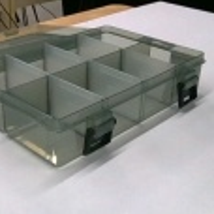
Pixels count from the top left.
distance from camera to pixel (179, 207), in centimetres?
27.2 cm

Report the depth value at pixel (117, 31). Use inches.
18.1 in

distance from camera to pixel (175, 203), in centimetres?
27.6 cm

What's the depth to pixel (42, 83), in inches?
13.3 in

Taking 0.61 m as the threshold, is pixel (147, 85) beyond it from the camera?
no

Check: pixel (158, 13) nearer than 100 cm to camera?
yes

